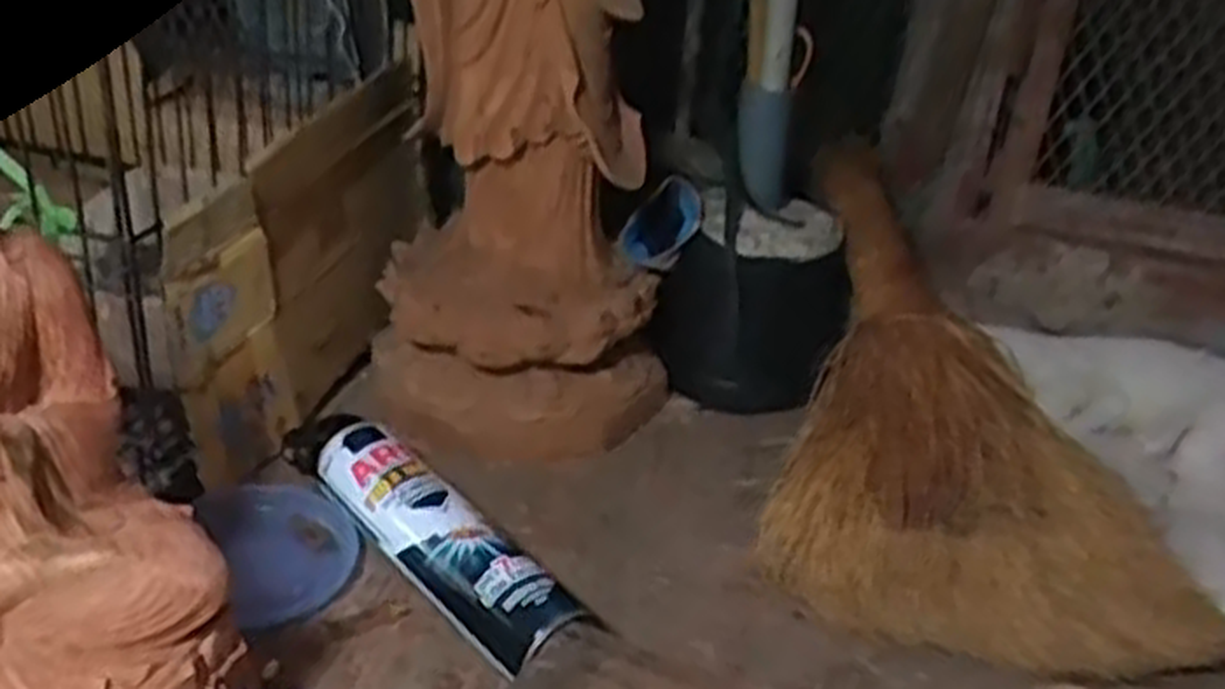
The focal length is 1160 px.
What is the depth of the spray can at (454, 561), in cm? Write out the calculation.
Edges: (316, 420), (543, 644)
Actual size ≈ 21.2 cm
Size in the image = √((543 - 316)² + (644 - 420)²) = 319 px
Depth = focal length × actual size / size in the image = 1160 × 21.2 / 319 = 77.1 cm
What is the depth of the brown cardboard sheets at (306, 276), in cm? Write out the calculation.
Edges: (405, 66), (206, 486)
Actual size ≈ 35.1 cm
Size in the image = √((405 - 206)² + (486 - 66)²) = 465 px
Depth = focal length × actual size / size in the image = 1160 × 35.1 / 465 = 87.6 cm
